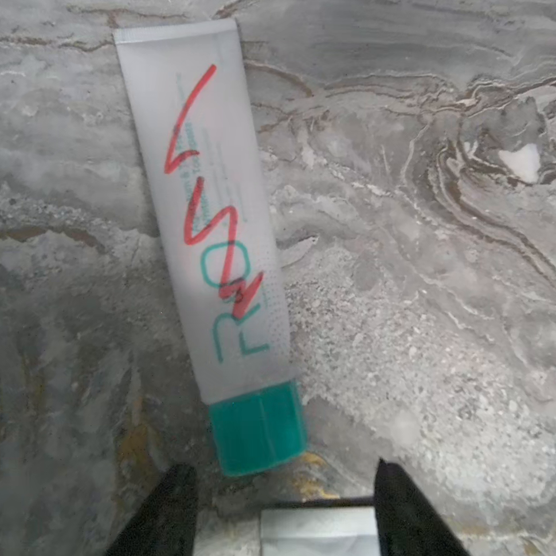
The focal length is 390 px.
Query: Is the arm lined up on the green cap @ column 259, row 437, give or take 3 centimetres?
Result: Yep.
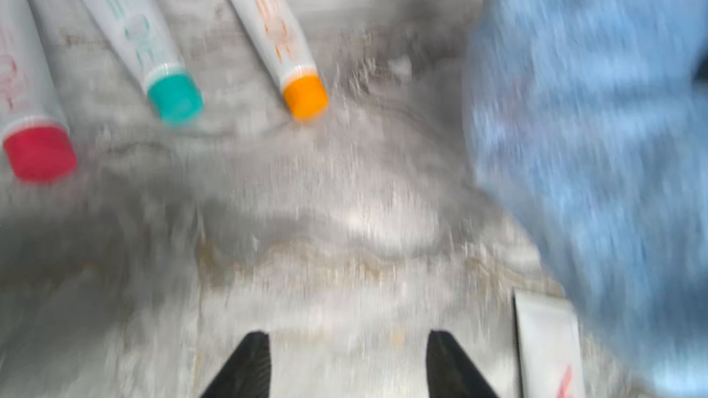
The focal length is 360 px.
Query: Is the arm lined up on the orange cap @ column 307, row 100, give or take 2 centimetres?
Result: Nope.
